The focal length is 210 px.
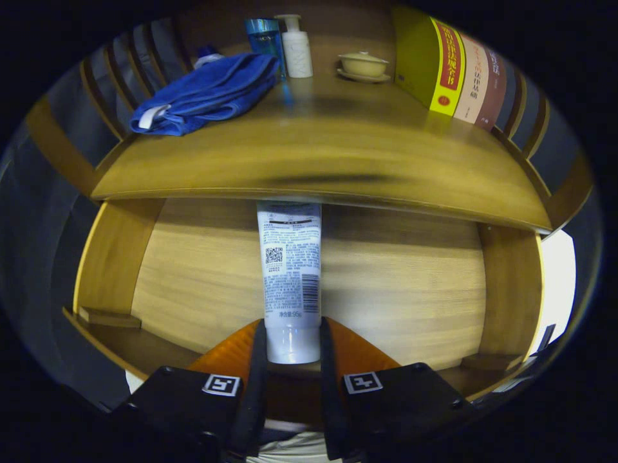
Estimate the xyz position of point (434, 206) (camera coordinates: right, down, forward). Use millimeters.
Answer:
(87, -20, 127)

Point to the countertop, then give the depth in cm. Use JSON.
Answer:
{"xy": [326, 161], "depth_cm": 14.8}

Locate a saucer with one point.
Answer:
(364, 78)

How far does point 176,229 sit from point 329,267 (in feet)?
0.688

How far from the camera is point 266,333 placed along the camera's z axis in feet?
0.392

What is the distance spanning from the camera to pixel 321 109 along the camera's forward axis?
0.194 m

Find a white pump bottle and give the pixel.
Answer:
(297, 48)

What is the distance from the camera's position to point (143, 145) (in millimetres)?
194

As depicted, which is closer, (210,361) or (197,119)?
(210,361)

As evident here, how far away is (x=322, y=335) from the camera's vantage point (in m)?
0.113

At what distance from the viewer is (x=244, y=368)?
7.5cm

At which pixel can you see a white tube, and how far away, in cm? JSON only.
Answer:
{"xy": [289, 270], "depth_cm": 13.3}

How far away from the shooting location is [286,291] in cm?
12.7

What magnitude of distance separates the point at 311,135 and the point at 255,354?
0.189 m

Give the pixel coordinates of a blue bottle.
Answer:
[264, 35]

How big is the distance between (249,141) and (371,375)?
0.206 metres

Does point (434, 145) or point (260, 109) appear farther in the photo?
point (260, 109)

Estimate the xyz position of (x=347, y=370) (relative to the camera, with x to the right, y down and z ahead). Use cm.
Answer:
(1.9, 7.1, 7.4)

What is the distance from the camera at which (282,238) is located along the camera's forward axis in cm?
14.0

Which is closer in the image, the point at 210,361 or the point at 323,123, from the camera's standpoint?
the point at 210,361

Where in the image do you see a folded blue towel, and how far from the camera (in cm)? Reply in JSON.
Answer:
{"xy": [207, 93], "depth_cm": 15.4}

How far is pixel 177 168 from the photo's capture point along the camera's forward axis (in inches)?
6.30

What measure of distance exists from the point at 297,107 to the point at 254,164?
0.116 m
